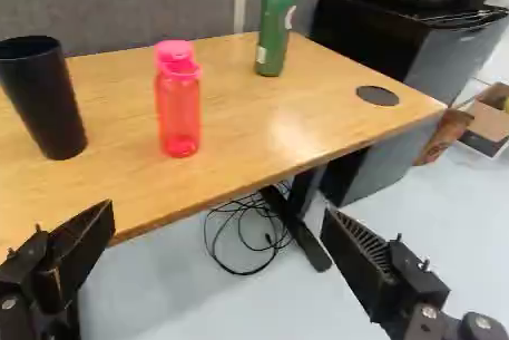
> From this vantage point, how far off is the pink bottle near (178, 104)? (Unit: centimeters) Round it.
About 37 centimeters from the camera.
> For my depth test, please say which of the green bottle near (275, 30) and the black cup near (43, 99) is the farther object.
Farther: the green bottle
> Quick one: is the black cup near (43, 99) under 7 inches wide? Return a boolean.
true
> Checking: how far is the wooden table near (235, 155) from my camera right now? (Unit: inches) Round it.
Its depth is about 18 inches.
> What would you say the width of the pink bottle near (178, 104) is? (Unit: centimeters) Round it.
Somewhere near 6 centimeters.
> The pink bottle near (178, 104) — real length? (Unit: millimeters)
About 175 millimeters, I think.
